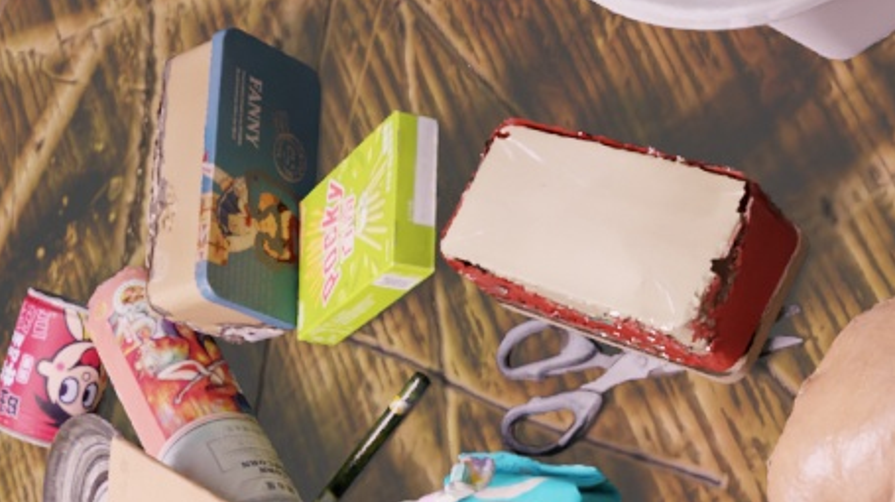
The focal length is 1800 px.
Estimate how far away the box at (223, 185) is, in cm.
106.8
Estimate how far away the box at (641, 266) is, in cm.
88.2
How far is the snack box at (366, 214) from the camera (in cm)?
99.1
